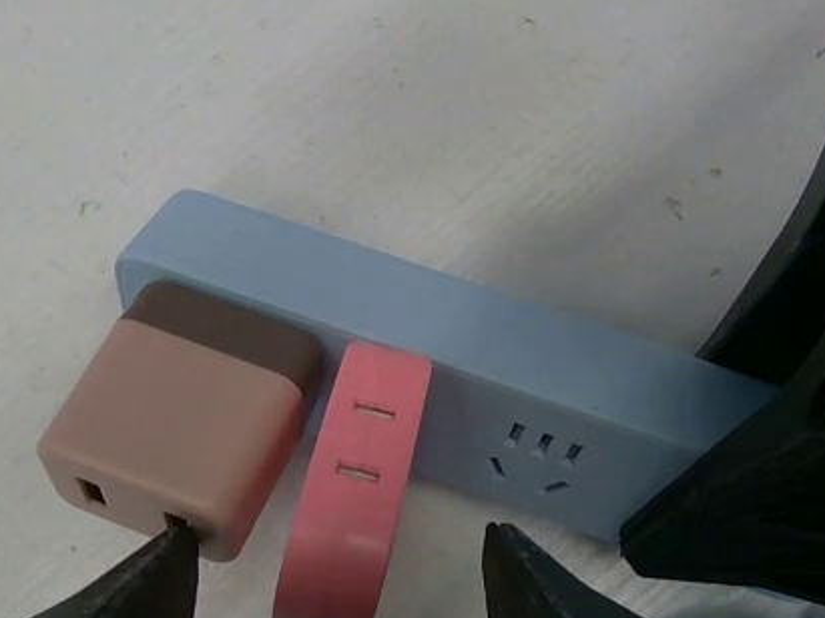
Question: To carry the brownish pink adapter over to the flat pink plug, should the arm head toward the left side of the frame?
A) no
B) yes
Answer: A

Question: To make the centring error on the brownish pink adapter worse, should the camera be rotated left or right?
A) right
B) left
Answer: A

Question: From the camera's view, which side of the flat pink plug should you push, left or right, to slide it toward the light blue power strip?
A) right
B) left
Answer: B

